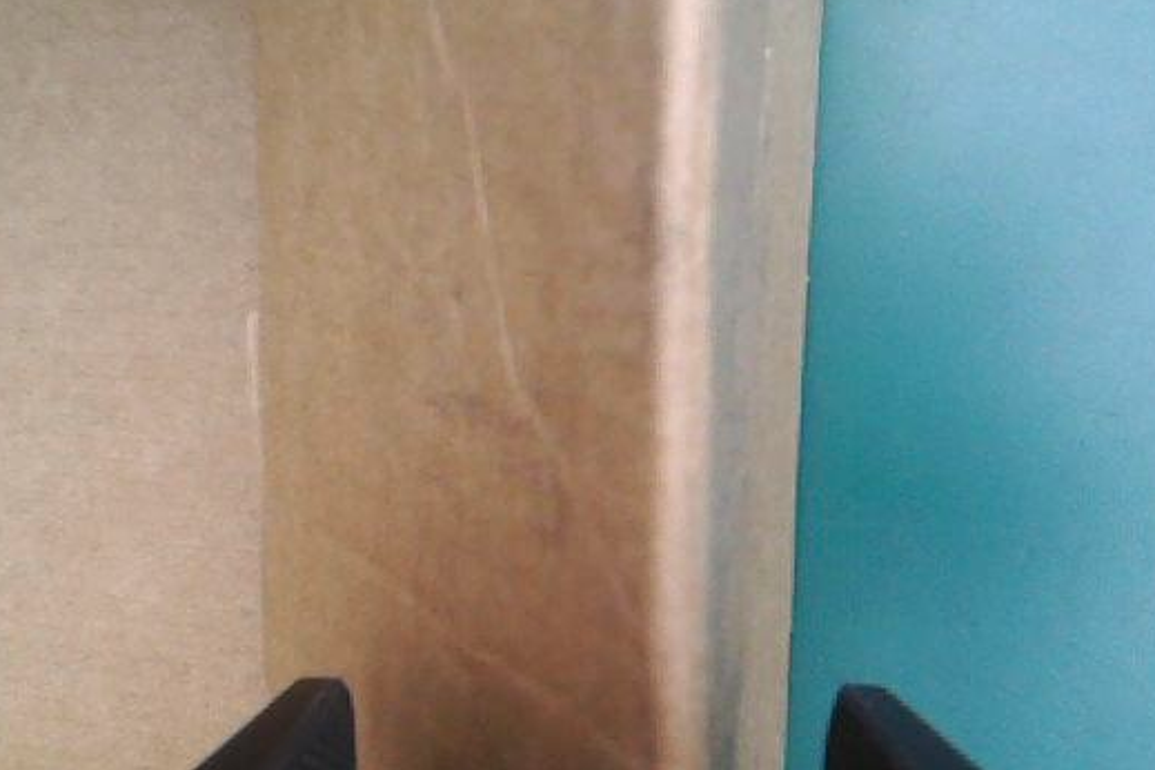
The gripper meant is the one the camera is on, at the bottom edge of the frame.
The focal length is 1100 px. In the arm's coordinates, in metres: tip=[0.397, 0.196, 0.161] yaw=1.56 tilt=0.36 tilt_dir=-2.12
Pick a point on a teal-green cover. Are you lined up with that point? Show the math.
Teal-green cover: pixel (1047, 524)
Going straight down, the gripper lands at: (711, 586)
Gap right in the image ~ 0.053 m
Gap up in the image ~ 0.015 m
Image right, in the arm's axes = (cos(yaw), sin(yaw)) = (cos(1.56), sin(1.56)) = (0.011, 1.000)
Image up, in the arm's axes = (-sin(yaw), cos(yaw)) = (-1.000, 0.011)
Move = gap right * image right + gap up * image up = 0.053 * (0.011, 1.000) + 0.015 * (-1.000, 0.011) = (-0.014, 0.053) m
New position = tip + move = (0.397, 0.196) + (-0.014, 0.053) = (0.383, 0.249) m
Length of the move = sqrt((-0.014)**2 + 0.053**2) = 0.055 m
Lined up (within 0.02 m)? 0.055 >= 0.02, so no
